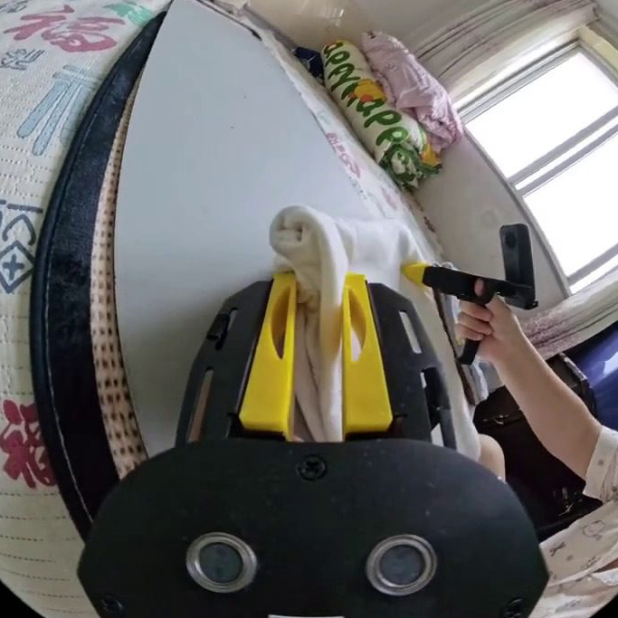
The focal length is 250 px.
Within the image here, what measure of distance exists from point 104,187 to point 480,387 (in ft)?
4.09

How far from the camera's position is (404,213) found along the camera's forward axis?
148.7cm

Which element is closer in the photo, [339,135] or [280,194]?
[280,194]

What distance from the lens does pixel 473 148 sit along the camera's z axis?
1.74 m

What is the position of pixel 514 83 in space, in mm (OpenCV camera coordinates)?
(2332, -2406, 1490)

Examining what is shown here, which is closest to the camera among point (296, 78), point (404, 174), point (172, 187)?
point (172, 187)

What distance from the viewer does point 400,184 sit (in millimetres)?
1956

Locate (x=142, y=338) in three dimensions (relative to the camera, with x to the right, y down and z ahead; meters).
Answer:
(-0.146, 0.031, 0.199)

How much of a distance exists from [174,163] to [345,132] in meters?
1.40

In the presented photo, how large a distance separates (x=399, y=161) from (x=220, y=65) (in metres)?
1.60

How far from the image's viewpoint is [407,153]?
1.62 metres

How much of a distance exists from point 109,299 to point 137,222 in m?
0.09

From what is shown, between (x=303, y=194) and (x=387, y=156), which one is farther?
(x=387, y=156)

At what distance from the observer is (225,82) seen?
0.47 metres

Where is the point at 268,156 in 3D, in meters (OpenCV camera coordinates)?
(-0.086, -0.305, 0.453)

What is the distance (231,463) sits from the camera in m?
0.05

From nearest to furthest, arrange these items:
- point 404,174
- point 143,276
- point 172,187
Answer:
point 143,276, point 172,187, point 404,174

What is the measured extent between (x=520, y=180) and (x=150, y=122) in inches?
114.25

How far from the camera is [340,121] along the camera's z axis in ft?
4.58

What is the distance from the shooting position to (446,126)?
154.8 cm

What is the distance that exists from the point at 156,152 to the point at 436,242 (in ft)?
7.22

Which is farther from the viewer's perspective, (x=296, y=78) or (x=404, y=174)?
(x=404, y=174)

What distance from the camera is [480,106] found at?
72.68 inches
